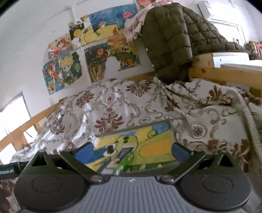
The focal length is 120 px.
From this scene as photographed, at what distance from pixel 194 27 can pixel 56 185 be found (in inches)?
37.40

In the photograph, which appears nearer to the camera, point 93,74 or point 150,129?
point 150,129

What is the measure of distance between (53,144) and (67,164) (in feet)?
1.936

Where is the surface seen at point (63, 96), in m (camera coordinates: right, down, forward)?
(-0.771, -0.200, 1.186)

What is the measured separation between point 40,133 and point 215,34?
135.7 cm

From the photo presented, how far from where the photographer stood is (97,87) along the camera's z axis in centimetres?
86.5

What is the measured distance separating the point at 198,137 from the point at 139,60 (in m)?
1.015

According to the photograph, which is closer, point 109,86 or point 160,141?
point 160,141

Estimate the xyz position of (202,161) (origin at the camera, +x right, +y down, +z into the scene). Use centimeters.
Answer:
(4.8, 3.3, 7.0)

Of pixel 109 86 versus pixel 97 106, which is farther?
pixel 109 86

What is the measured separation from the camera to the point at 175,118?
0.487 metres

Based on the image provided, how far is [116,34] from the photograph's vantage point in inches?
40.34

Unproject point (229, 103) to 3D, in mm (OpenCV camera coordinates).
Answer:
(311, -34, 299)

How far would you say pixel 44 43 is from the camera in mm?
961

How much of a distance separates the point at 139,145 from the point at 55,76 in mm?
1234

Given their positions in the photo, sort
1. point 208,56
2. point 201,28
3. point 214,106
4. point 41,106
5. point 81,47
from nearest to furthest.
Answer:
point 214,106
point 208,56
point 201,28
point 81,47
point 41,106

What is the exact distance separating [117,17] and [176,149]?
1.349 meters

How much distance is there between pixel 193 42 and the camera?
61.0cm

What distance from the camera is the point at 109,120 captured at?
66.5 centimetres

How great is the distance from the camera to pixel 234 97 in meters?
0.261

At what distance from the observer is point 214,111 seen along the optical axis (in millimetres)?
339

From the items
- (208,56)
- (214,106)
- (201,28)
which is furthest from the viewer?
(201,28)

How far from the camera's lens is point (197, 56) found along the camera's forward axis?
1.847ft
